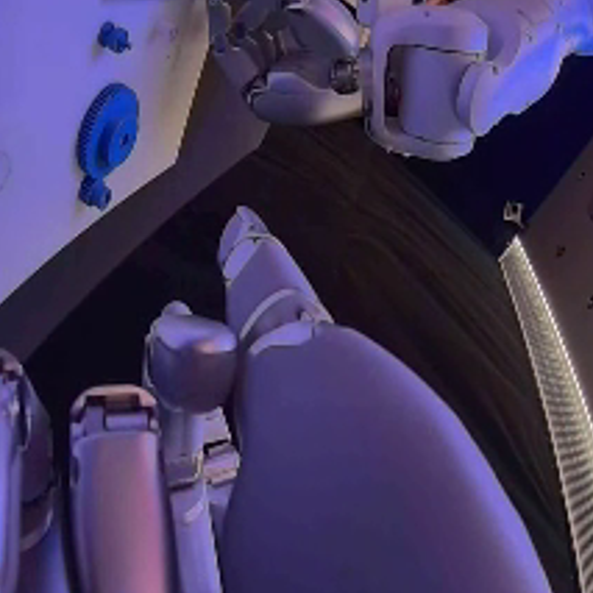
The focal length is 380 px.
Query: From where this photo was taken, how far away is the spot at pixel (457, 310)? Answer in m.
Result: 1.81 m.
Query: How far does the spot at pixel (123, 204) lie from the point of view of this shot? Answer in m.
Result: 0.37 m.
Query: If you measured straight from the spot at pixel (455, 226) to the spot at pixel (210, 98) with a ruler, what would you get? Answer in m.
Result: 2.65 m.
